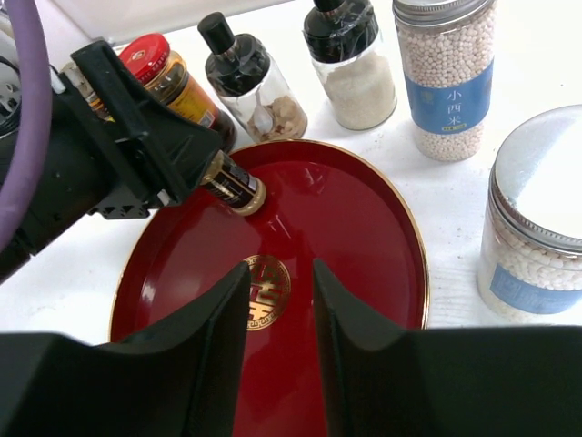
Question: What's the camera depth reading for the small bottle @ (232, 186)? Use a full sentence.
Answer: Along the camera's viewing axis, the small bottle @ (232, 186) is 322 millimeters out.

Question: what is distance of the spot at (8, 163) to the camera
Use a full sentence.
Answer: In camera coordinates, the spot at (8, 163) has a depth of 165 millimeters.

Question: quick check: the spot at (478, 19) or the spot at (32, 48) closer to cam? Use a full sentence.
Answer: Comparing the spot at (478, 19) with the spot at (32, 48), the nearer to the camera is the spot at (32, 48).

